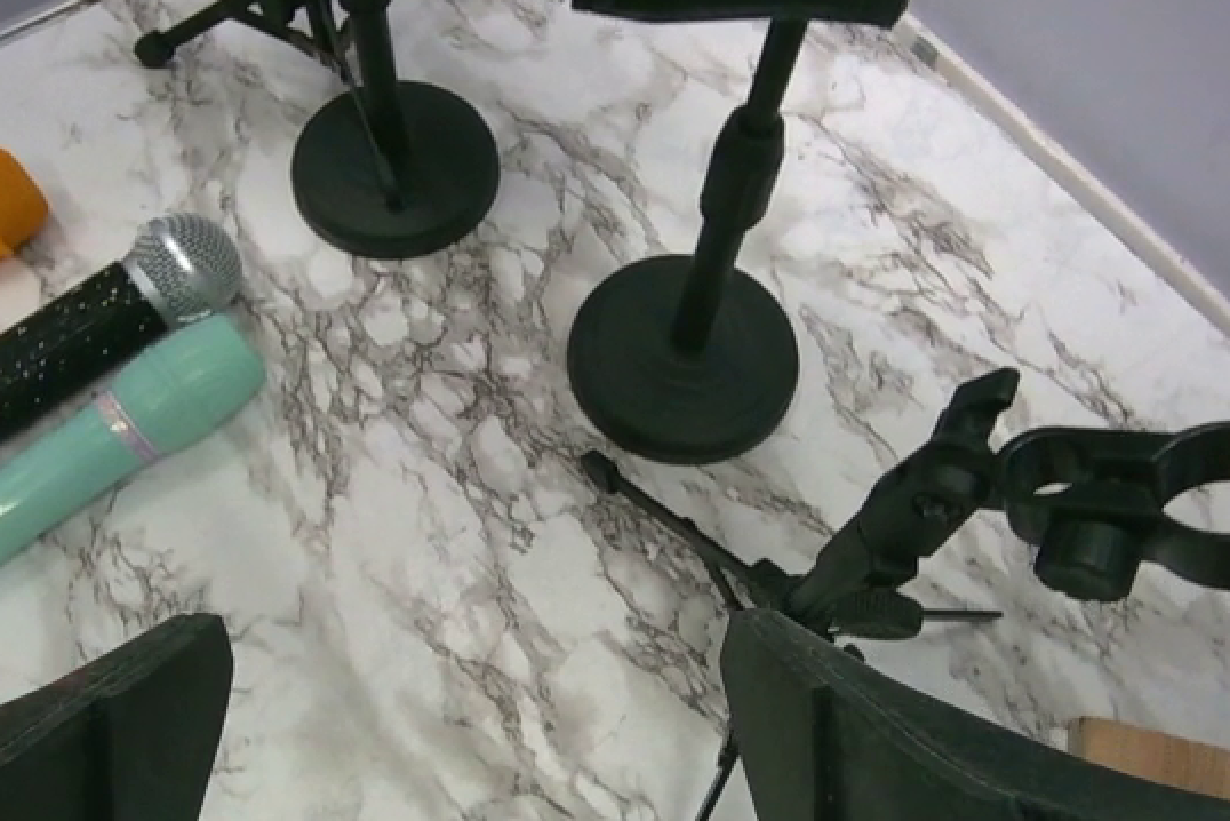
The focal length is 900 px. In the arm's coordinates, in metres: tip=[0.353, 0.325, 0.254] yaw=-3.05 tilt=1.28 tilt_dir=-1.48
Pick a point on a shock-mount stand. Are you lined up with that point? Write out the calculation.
Shock-mount stand: at (396, 161)
Where the gripper would land, going straight down: (494, 793)
Offset right in the image: about -0.049 m
Offset up in the image: about 0.306 m
Image right, in the arm's axes = (cos(yaw), sin(yaw)) = (cos(-3.05), sin(-3.05)) = (-0.996, -0.091)
Image up, in the arm's axes = (-sin(yaw), cos(yaw)) = (0.091, -0.996)
Move = offset right * image right + offset up * image up = -0.049 * (-0.996, -0.091) + 0.306 * (0.091, -0.996) = (0.077, -0.300) m
New position = tip + move = (0.353, 0.325) + (0.077, -0.300) = (0.430, 0.025) m
Distance to move = sqrt(0.077^2 + (-0.300)^2) = 0.310 m
Lined up (within 0.02 m)? 0.310 >= 0.02, so no
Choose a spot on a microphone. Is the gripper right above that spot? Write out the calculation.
Microphone: at (177, 275)
Where the gripper would land, going straight down: (494, 793)
Offset right in the image: about -0.144 m
Offset up in the image: about 0.223 m
Image right, in the arm's axes = (cos(yaw), sin(yaw)) = (cos(-3.05), sin(-3.05)) = (-0.996, -0.091)
Image up, in the arm's axes = (-sin(yaw), cos(yaw)) = (0.091, -0.996)
Move = offset right * image right + offset up * image up = -0.144 * (-0.996, -0.091) + 0.223 * (0.091, -0.996) = (0.164, -0.209) m
New position = tip + move = (0.353, 0.325) + (0.164, -0.209) = (0.517, 0.116) m
Distance to move = sqrt(0.164^2 + (-0.209)^2) = 0.266 m
Lined up (within 0.02 m)? 0.266 >= 0.02, so no
